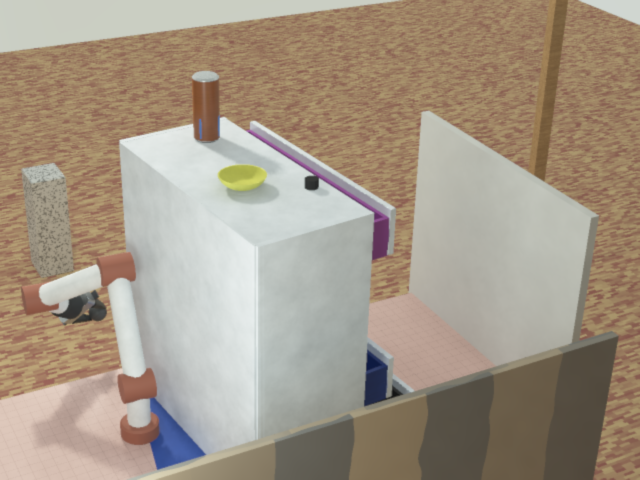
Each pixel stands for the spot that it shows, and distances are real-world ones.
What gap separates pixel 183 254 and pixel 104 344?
1857mm

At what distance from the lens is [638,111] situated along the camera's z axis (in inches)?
233.64

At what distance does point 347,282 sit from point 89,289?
575 mm

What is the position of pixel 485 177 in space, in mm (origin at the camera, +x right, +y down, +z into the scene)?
(359, -136, 2438)

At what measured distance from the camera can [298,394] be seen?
204.8 centimetres

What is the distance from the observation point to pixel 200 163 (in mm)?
2139

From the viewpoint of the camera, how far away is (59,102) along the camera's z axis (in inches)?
229.90

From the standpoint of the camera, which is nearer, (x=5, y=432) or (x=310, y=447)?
(x=310, y=447)

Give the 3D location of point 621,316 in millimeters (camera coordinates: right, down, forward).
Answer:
(1102, 280, 4106)

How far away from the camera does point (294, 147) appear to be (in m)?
2.253

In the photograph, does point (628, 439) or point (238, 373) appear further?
point (628, 439)

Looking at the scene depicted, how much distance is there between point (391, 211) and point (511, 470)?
589mm

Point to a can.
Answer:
(206,106)

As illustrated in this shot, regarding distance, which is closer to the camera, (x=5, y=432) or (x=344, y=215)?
(x=344, y=215)

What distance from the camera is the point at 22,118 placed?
18.486 feet

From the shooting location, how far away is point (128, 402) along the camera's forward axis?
222.7cm

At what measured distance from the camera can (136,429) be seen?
225.9 cm

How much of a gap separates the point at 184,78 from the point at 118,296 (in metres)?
4.122
